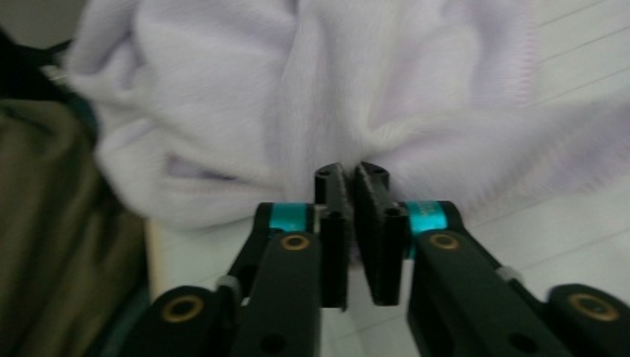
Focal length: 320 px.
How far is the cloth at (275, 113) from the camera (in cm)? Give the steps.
Actual size ≈ 22.6 cm
Edges: (98, 113), (599, 113)
Size in pixels = 599 - 98 = 501 px
Distance from the camera = focal length × actual size / size in pixels = 320 × 22.6 / 501 = 14.4 cm
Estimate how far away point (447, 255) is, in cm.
6.5
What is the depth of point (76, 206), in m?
0.247
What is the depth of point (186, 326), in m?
0.052
